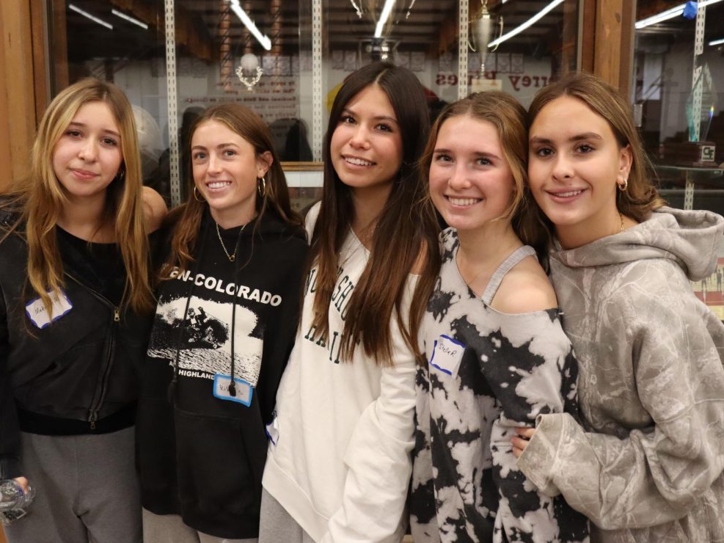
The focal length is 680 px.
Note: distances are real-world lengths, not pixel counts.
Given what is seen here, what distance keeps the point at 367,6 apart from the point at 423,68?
34cm

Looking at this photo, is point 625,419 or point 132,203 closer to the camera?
point 625,419

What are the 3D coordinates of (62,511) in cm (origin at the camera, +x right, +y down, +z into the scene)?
(-79, 64, 180)

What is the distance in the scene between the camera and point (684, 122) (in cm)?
264

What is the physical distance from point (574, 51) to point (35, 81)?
1.82 meters

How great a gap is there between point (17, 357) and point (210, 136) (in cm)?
74

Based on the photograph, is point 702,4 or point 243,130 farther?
point 702,4

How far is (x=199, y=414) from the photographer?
5.39 ft

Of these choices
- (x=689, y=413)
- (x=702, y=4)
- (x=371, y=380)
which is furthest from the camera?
(x=702, y=4)

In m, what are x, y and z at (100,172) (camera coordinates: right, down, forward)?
(-0.65, -0.25, 1.69)

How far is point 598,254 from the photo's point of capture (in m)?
1.31

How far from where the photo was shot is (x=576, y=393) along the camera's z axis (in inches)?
51.9

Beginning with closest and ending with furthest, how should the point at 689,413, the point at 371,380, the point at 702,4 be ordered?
the point at 689,413 → the point at 371,380 → the point at 702,4

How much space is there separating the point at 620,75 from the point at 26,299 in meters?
1.91

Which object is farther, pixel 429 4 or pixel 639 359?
pixel 429 4

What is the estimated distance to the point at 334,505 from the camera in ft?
5.04

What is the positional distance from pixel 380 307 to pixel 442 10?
179cm

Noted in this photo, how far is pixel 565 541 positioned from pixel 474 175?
0.71 m

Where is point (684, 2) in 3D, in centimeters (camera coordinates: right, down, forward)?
(124, -103, 259)

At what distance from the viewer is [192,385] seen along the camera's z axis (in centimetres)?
166

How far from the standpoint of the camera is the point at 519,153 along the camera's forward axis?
132 cm

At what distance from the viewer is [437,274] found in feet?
4.87

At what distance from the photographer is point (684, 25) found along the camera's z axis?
2.60 metres
